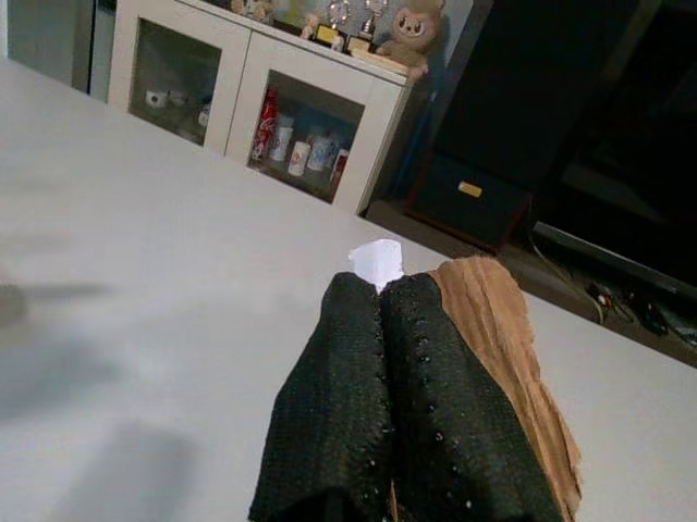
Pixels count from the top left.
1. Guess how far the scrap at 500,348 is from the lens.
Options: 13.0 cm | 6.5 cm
13.0 cm
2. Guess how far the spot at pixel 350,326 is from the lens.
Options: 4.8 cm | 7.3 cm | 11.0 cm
7.3 cm
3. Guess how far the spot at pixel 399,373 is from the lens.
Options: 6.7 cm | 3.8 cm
6.7 cm
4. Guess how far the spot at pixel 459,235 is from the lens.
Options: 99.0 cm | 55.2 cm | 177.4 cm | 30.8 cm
99.0 cm
